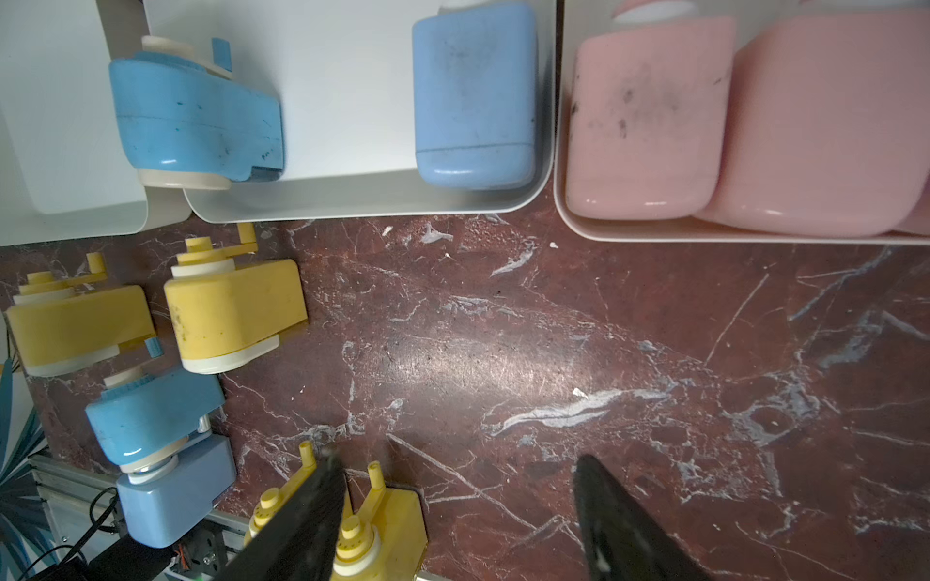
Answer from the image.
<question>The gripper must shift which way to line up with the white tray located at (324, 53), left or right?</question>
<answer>left</answer>
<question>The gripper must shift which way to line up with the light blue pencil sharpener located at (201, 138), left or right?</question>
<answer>left</answer>
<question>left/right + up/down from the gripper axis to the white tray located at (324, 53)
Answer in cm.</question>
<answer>left: 9.7 centimetres, then up: 12.2 centimetres</answer>
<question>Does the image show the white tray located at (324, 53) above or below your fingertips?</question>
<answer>above</answer>
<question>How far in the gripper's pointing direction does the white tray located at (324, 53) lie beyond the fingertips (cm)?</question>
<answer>21.3 centimetres</answer>
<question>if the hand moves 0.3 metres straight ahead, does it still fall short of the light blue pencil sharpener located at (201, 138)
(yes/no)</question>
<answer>no</answer>
